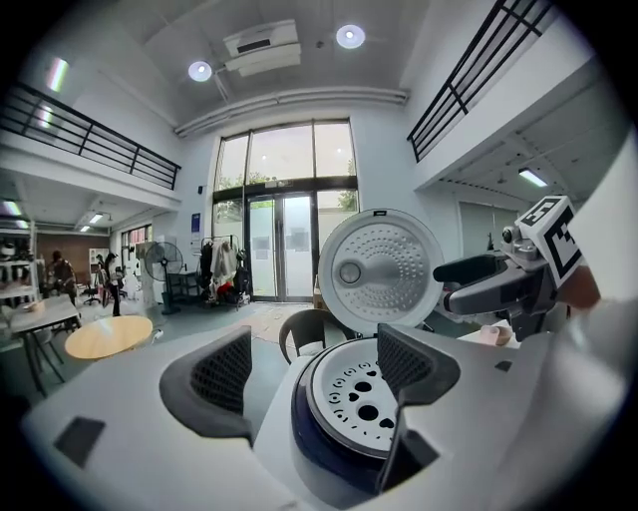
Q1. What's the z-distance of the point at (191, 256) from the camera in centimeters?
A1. 566

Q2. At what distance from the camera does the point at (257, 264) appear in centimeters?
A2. 572

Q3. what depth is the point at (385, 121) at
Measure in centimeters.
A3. 490

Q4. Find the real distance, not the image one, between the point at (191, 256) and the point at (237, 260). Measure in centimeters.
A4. 274

